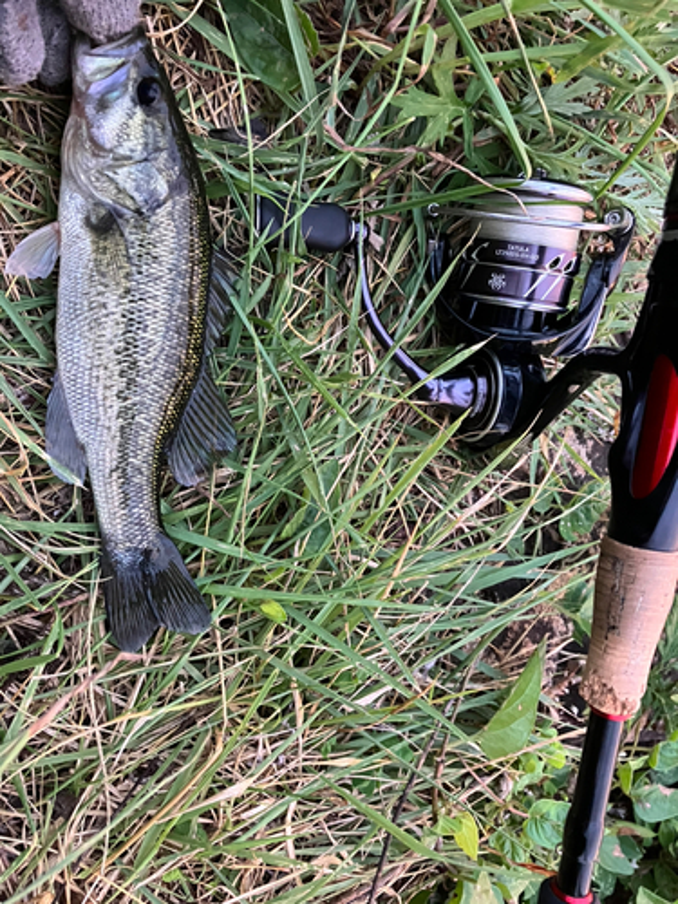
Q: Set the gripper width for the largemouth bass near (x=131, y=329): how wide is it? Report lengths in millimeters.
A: Around 64 millimeters across.
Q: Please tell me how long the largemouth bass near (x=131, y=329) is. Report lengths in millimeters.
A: It comes to about 235 millimeters.
